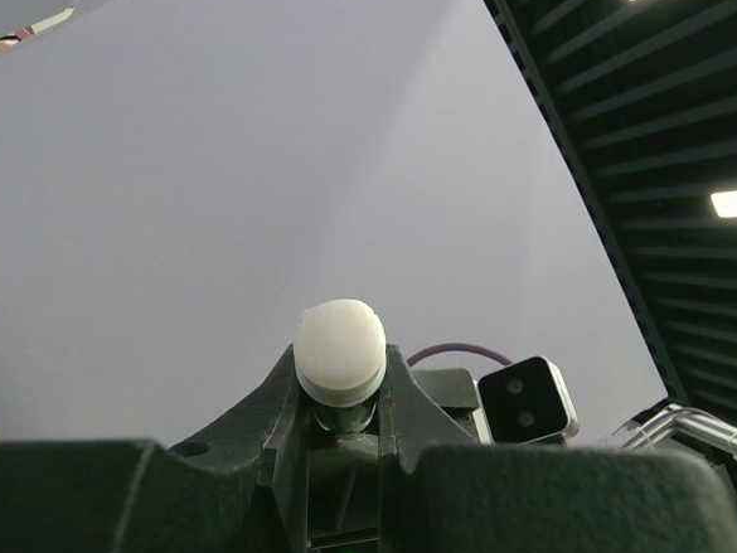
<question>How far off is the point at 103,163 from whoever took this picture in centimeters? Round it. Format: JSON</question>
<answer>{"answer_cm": 70}</answer>
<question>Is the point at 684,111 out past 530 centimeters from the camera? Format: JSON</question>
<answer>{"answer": false}</answer>
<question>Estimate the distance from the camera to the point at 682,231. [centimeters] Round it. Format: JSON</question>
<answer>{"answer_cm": 262}</answer>
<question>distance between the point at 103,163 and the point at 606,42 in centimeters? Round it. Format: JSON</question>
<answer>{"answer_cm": 243}</answer>
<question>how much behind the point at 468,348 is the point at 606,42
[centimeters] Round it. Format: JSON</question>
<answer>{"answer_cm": 155}</answer>
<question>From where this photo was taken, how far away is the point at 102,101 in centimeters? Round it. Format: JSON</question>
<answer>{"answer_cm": 70}</answer>
